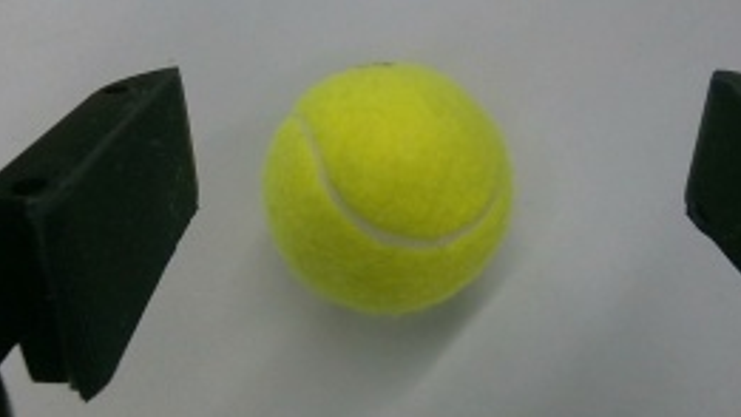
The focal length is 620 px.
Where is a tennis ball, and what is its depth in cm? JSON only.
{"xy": [387, 171], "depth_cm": 13.7}
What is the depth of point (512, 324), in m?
0.186
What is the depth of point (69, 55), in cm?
21.5
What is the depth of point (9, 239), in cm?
6.6
